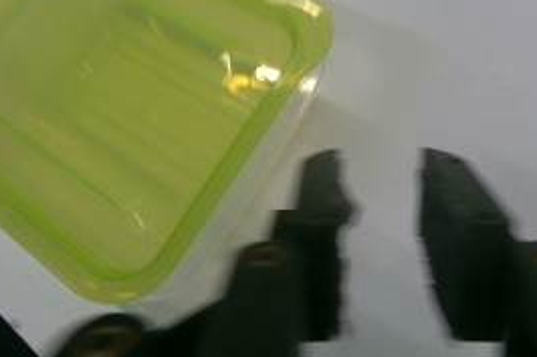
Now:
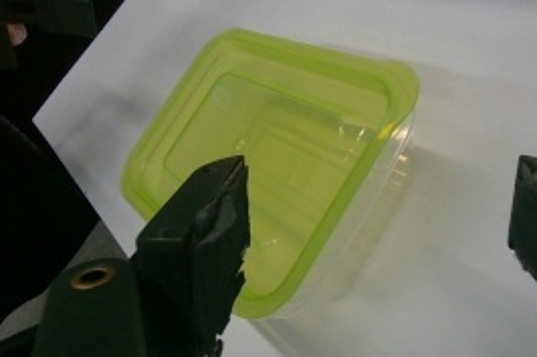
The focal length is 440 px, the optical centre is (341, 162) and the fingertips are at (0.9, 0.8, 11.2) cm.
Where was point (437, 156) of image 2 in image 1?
[341, 110]
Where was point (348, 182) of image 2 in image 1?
[242, 136]
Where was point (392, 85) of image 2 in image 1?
[300, 25]
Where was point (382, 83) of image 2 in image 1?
[286, 19]
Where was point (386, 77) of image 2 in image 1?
[292, 13]
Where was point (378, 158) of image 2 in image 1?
[281, 111]
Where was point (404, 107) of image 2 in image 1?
[314, 54]
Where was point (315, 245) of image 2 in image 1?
[202, 209]
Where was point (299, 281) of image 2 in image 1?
[181, 253]
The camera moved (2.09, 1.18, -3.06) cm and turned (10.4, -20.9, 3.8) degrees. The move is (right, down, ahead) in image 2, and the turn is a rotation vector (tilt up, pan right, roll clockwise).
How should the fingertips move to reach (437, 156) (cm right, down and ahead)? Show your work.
In image 1: (341, 110)
Lens distortion: small
Corrected for the turn = (341, 110) rotated by (-10.4, 20.9, -3.8) degrees = (508, 185)
Disparity in x = 508 - 437 = 71 px
Pixels from centre = 508 - 341 = 167 px
Depth = (focal length * move right - pixels from centre * move ahead) / disparity = (440 * 2.09 - 167 * (-3.06)) / 71 = (919.6 - (-511.02)) / 71 = 1430.62 / 71 = 20.1 cm
Right of the camera = (x - centre x) * depth / focal length = (437 - 341) * 20.1 / 440 = 4.4 cm
Down from the camera = (y - centre y) * depth / focal length = (156 - 162) * 20.1 / 440 = -0.3 cm
Offset = (right, down, depth) - fingertips = (4.4, -0.3, 20.1) - (0.9, 0.8, 11.2) = (3.5, -1.1, 8.9) cm
Between the fingers? no
